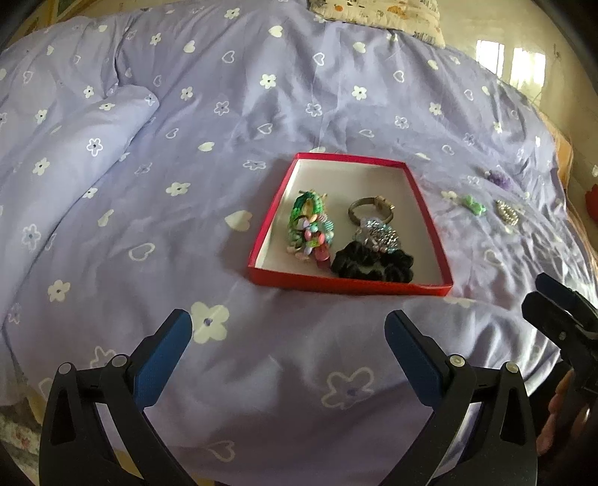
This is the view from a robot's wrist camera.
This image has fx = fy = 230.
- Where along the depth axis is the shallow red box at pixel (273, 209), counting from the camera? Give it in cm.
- approximately 30.0 cm
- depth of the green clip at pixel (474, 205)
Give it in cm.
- approximately 31.2 cm
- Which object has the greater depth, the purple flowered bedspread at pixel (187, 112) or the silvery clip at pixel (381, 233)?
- the purple flowered bedspread
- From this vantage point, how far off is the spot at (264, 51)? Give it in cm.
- approximately 43.2 cm
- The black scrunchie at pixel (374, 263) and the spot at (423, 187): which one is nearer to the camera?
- the black scrunchie at pixel (374, 263)
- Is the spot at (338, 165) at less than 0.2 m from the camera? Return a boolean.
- false
